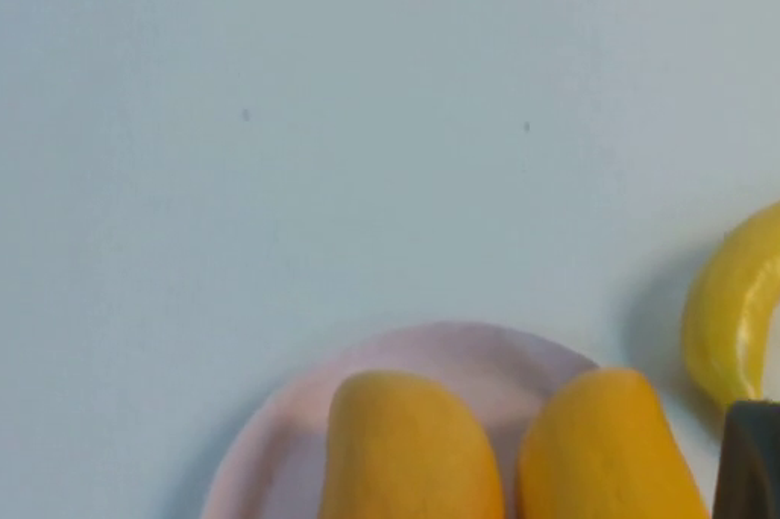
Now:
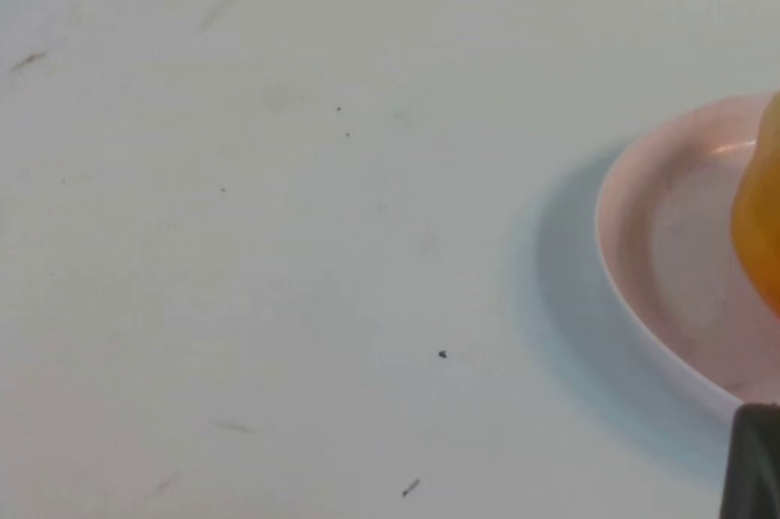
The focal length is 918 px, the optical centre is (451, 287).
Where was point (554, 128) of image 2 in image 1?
[152, 426]
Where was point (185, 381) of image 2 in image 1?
out of view
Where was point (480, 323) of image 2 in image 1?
out of view
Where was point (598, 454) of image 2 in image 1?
out of view
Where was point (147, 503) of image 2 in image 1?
out of view
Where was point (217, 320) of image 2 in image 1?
out of view
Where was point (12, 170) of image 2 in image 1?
out of view
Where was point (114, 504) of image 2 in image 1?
out of view
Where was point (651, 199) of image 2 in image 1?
[254, 508]
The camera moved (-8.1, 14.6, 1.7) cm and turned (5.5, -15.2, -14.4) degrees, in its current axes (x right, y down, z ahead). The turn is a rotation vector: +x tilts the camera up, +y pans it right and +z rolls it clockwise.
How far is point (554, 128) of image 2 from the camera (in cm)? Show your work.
Match in image 1: (152, 426)
Lens distortion: small
With the camera's turn undone = (152, 426) rotated by (-5.5, 15.2, 14.4) degrees = (366, 461)
Parallax in y = 461 − 128 = 333 px
Pixels from centre = 461 − 287 = 174 px
Depth = (focal length × move down − pixels from centre × move ahead) / parallax = (918 × 14.6 − 174 × 1.7) / 333 = (13402.8 − 295.8) / 333 = 13107 / 333 = 39.4 cm
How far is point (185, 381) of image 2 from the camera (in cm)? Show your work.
Match in image 1: out of view, so can't triangulate
Estimated depth ≈ 28.8 cm
